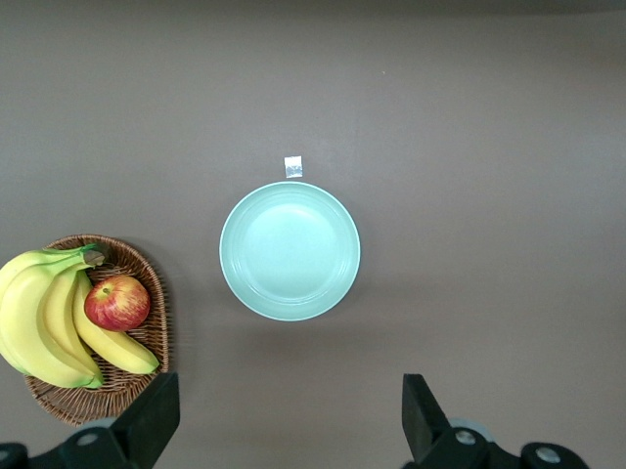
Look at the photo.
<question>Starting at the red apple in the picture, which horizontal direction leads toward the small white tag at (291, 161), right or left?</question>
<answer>Right</answer>
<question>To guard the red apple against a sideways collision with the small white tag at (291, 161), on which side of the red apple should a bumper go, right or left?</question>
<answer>Right</answer>
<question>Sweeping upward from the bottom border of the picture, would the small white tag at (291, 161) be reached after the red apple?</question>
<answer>Yes</answer>
